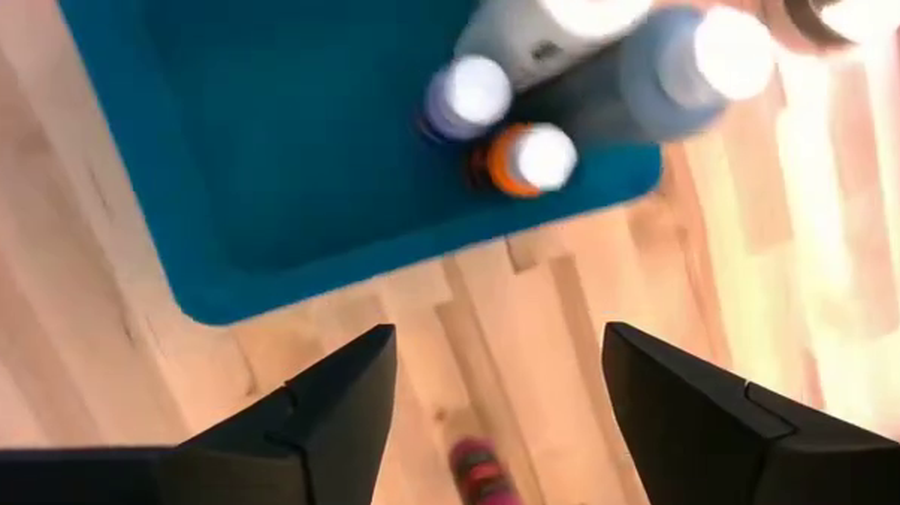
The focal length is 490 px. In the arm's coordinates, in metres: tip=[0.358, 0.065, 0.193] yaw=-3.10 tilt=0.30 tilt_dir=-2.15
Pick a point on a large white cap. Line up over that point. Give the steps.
Large white cap: pixel (731, 36)
Spot straight below the gripper: (425, 258)
Gap right in the picture ≈ 0.083 m
Gap up in the picture ≈ 0.086 m
Picture right, in the arm's axes = (cos(yaw), sin(yaw)) = (cos(-3.10), sin(-3.10)) = (-0.999, -0.042)
Picture up, in the arm's axes = (-sin(yaw), cos(yaw)) = (0.042, -0.999)
Move = gap right × picture right + gap up × picture up = 0.083 × (-0.999, -0.042) + 0.086 × (0.042, -0.999) = (-0.079, -0.089) m
Target = tip + move = (0.358, 0.065) + (-0.079, -0.089) = (0.279, -0.024) m
Distance to move = √((-0.079)² + (-0.089)²) = 0.119 m
Lined up already (within 0.02 m)? 0.119 ≥ 0.02, so no
